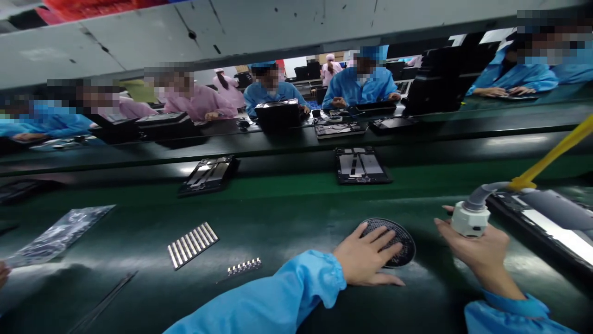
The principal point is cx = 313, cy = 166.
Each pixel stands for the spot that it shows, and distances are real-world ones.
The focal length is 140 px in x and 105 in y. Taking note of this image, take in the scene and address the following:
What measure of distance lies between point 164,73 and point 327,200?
1538mm

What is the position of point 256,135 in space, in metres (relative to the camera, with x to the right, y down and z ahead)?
(-0.414, -0.296, 1.047)

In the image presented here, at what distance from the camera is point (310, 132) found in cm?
92.5

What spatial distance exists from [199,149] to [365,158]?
0.94 meters

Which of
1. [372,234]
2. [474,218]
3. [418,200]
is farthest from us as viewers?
[418,200]

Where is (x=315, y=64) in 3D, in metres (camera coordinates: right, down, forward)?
(0.045, -2.966, 3.172)

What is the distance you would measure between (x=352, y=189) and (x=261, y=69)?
1.01 meters

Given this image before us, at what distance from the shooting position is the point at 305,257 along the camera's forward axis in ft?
0.78

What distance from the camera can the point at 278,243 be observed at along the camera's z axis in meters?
0.34

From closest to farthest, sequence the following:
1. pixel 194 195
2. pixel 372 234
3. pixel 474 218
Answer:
pixel 474 218
pixel 372 234
pixel 194 195

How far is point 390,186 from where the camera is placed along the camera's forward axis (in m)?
0.44

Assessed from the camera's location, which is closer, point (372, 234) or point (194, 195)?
point (372, 234)

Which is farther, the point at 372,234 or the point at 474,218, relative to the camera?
the point at 372,234

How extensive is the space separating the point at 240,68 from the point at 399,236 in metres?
6.17

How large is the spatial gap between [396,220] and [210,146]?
1091 millimetres

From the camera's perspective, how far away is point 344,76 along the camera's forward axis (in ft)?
3.40

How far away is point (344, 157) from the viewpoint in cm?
55.5

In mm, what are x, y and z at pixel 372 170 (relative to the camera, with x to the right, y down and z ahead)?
(197, 21, 479)

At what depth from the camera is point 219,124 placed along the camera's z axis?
1.31 metres

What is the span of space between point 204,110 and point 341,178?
4.581 ft

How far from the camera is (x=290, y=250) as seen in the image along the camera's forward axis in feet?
1.07

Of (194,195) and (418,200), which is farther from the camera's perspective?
(194,195)

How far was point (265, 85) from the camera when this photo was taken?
3.168 ft
